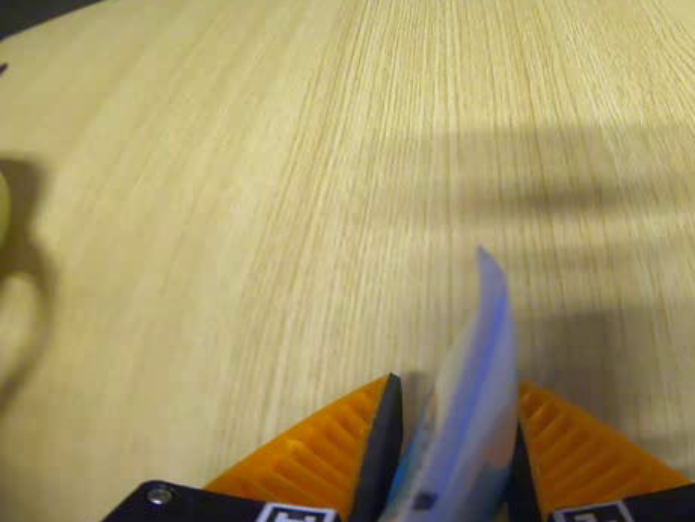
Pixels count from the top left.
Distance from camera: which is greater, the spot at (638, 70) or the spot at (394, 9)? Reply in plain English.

The more distant is the spot at (394, 9).

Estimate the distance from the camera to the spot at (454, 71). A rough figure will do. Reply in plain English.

25 centimetres, roughly.

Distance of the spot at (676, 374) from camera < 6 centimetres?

No

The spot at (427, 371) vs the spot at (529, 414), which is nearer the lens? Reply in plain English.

the spot at (529, 414)

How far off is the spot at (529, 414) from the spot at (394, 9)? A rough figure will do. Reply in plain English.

It comes to 31 centimetres.

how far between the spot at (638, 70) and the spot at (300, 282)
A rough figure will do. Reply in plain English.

roughly 22 centimetres

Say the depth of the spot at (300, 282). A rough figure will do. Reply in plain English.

Approximately 21 centimetres.

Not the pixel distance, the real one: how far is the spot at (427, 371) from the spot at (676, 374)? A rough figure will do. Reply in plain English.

Straight line: 9 centimetres.

